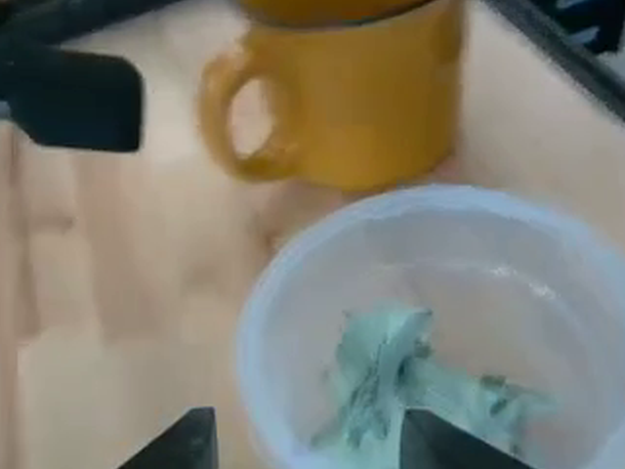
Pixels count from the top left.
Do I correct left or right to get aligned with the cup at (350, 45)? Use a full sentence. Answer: Horizontally, the cup at (350, 45) is offset from the gripper to the right.
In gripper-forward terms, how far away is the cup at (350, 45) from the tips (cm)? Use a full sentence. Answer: The axial distance from the jaws to the cup at (350, 45) is 17.7 centimeters.
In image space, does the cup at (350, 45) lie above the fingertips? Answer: Yes.
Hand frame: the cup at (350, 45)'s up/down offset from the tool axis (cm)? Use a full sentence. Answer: To bring the jaws onto the cup at (350, 45) vertically in the wrist view, the gripper should travel 7.5 centimeters up.
